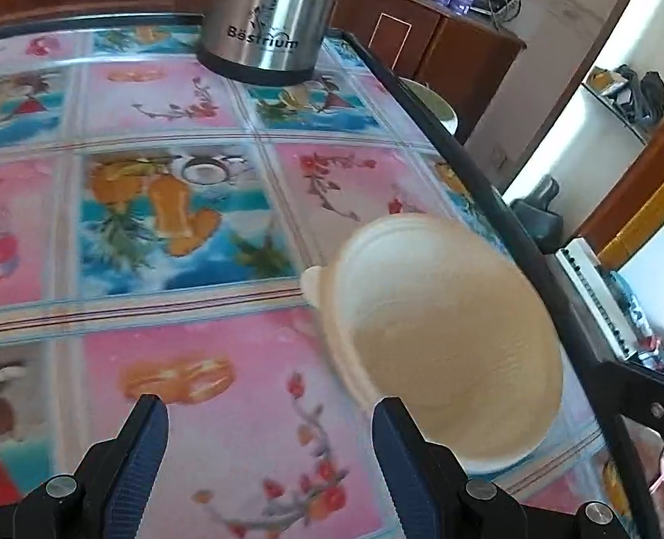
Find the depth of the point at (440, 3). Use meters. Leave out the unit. 1.152
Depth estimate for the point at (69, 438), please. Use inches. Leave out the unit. 5.9
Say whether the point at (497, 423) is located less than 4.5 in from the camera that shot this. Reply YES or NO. NO
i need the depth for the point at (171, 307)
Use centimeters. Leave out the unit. 20.9
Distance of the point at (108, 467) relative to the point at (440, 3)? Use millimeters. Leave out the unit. 1459
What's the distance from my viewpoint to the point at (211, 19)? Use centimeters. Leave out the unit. 34.7
